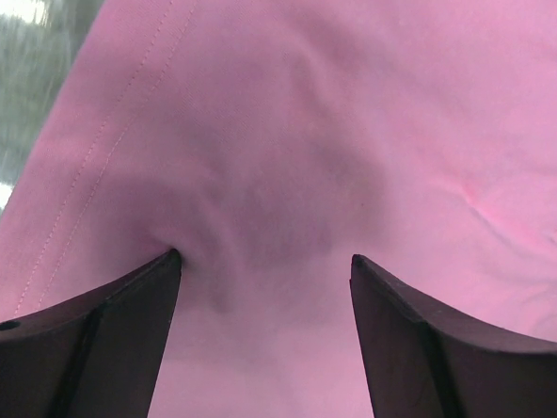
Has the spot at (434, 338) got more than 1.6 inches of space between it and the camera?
yes

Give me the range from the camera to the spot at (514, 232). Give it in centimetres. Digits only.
22.1

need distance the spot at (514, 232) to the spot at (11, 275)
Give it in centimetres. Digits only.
25.4

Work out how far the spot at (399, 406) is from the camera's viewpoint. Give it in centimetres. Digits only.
8.8

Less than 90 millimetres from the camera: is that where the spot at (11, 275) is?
no

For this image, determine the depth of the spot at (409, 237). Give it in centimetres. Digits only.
19.3

